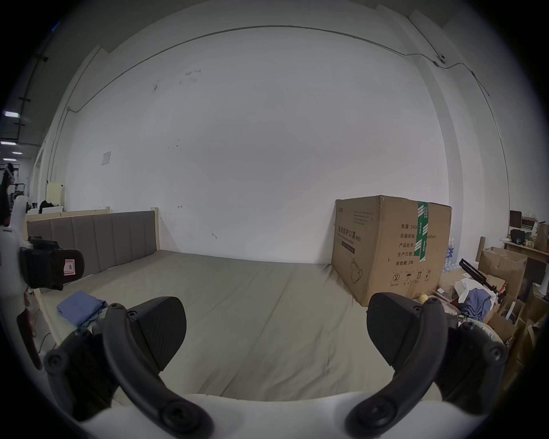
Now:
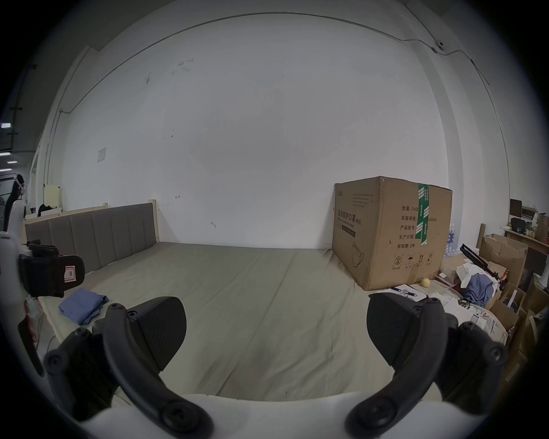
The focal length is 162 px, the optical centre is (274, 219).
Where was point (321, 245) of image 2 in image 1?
[321, 260]
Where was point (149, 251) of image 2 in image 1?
[150, 259]
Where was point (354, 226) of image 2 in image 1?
[353, 242]
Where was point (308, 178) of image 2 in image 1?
[310, 193]
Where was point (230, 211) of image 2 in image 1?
[232, 223]
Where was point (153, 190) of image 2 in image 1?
[156, 198]
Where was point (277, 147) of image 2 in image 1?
[280, 162]
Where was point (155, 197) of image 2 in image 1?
[158, 206]
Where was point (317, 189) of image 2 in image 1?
[318, 205]
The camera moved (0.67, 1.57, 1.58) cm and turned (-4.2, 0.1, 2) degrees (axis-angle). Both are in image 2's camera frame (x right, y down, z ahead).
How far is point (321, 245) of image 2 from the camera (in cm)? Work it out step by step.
In image 1: (321, 260)
Lens distortion: small
With the camera's turn undone = (321, 260) rotated by (4.2, -0.1, -2) degrees = (321, 246)
Shift in y = 246 − 245 = 1 px, too small to triangulate
Depth by eye ≈ 121.2 cm
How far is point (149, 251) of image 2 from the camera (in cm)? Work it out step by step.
In image 1: (150, 259)
Lens distortion: too large to triangulate
Depth by eye ≈ 96.3 cm
